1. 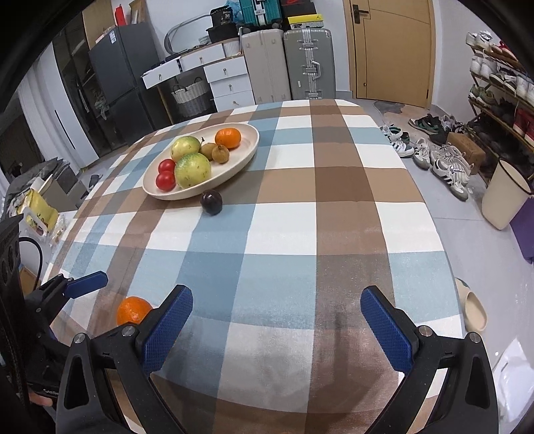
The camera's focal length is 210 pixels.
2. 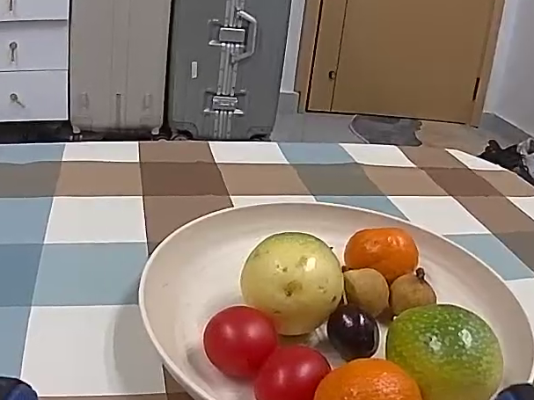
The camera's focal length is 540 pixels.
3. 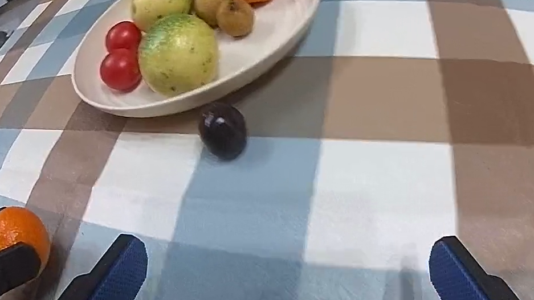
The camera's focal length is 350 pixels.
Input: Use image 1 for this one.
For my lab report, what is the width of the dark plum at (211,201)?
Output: About 24 millimeters.
